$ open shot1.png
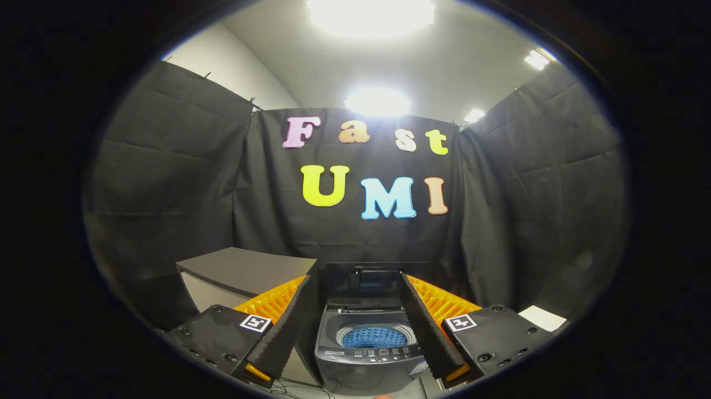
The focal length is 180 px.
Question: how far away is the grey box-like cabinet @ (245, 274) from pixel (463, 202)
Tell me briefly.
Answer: Straight-line distance, pixel (463, 202) to the grey box-like cabinet @ (245, 274): 1.296 m.

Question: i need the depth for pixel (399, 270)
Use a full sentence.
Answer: The estimated depth of pixel (399, 270) from the camera is 0.576 m.

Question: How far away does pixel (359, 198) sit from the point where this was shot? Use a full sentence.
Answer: Seen from the camera, pixel (359, 198) lies at a depth of 1.195 m.

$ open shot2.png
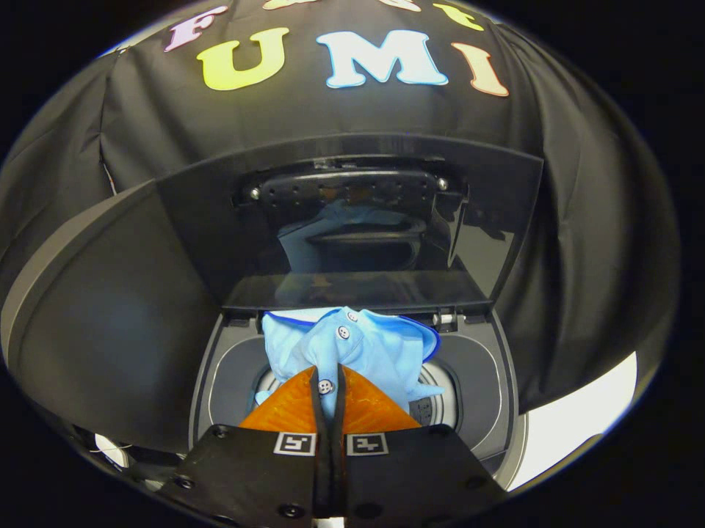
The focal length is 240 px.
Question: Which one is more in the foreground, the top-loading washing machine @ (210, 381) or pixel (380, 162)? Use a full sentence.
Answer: Of the top-loading washing machine @ (210, 381) and pixel (380, 162), the shallower in depth is pixel (380, 162).

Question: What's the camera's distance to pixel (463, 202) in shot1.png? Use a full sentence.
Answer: The distance from the camera to pixel (463, 202) in shot1.png is 1.132 m.

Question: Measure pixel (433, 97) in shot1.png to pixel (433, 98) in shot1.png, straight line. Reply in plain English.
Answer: Straight-line distance, pixel (433, 97) in shot1.png to pixel (433, 98) in shot1.png: 0.049 m.

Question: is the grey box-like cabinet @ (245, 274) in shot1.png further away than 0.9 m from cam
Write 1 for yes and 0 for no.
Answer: 0

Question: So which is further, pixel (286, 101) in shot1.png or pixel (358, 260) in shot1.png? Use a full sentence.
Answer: Of pixel (286, 101) in shot1.png and pixel (358, 260) in shot1.png, the one with the larger depth is pixel (286, 101) in shot1.png.

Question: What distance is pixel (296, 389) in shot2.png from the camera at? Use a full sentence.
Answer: The camera sees pixel (296, 389) in shot2.png at a depth of 0.102 m.

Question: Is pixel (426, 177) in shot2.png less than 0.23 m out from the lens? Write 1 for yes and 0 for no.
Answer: 1

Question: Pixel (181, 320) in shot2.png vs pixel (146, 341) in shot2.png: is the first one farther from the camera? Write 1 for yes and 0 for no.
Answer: 1

